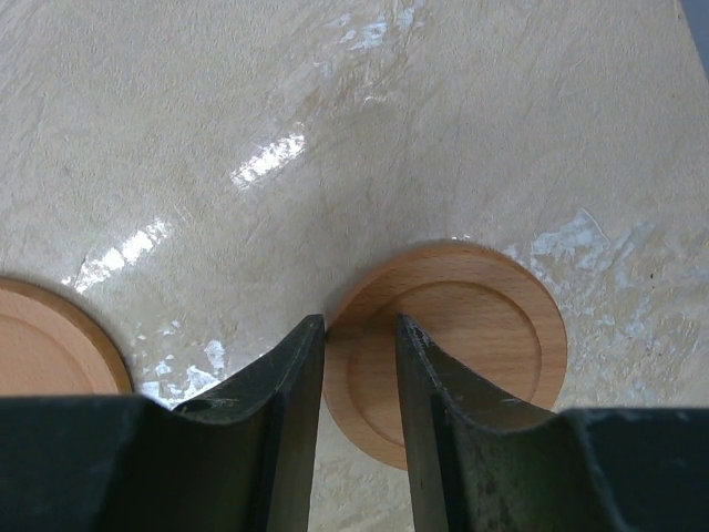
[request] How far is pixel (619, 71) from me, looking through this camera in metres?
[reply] Looks like 0.137 m.
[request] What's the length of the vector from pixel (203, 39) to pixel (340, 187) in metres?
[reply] They're about 0.061 m apart.
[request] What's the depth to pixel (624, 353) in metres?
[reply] It's 0.165 m away.
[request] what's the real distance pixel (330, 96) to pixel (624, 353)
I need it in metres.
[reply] Roughly 0.142 m.
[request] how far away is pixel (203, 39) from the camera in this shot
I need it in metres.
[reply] About 0.130 m.
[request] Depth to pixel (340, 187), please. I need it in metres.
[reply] The depth is 0.144 m.
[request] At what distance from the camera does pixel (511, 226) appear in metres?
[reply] The camera is 0.150 m from pixel (511, 226).
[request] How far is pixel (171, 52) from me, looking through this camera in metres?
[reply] It's 0.131 m away.
